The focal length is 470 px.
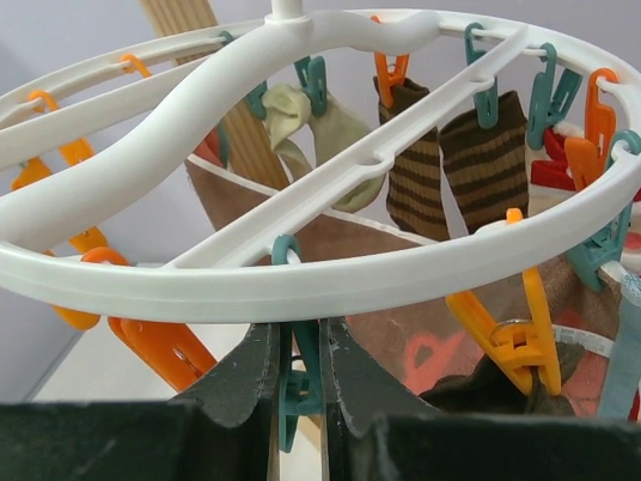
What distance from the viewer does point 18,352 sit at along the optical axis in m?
0.910

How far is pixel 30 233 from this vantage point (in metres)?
0.138

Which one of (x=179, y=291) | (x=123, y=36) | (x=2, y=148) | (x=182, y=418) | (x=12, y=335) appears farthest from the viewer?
(x=12, y=335)

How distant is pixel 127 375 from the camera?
2.608 feet

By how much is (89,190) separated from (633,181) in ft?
0.564

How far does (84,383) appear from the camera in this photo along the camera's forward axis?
2.686 ft

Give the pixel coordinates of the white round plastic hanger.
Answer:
(293,284)

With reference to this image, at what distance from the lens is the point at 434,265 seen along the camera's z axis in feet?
0.392

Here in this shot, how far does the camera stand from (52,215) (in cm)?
14.5

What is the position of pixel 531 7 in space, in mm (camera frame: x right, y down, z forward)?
(207, -228, 460)

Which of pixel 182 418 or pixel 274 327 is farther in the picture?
pixel 274 327

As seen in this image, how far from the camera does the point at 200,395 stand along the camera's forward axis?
7.8 cm

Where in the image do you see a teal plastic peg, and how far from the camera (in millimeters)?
(293,401), 130 millimeters

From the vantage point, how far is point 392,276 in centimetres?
11.8

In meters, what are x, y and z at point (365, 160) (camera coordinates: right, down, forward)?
(0.016, -0.028, 0.164)

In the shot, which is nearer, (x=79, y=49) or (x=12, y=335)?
(x=79, y=49)

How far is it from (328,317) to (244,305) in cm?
2.2

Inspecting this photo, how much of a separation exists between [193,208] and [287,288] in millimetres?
801
